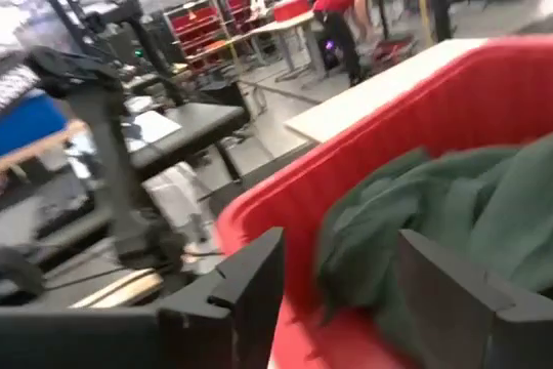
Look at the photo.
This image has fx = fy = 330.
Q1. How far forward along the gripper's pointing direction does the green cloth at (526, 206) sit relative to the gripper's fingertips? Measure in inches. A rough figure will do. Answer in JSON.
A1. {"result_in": 7}

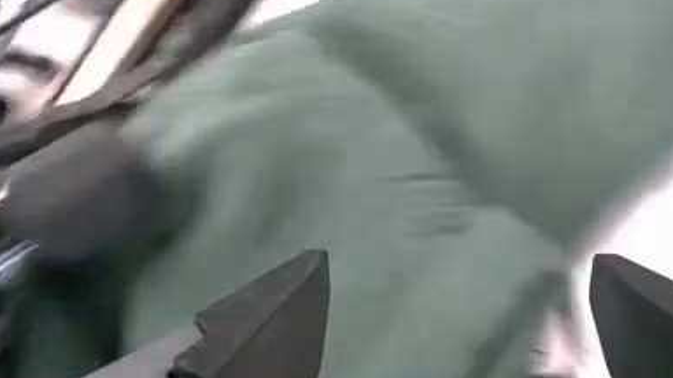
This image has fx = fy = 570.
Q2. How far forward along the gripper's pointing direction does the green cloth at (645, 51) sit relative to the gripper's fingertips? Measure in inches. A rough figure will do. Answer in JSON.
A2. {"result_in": 4}

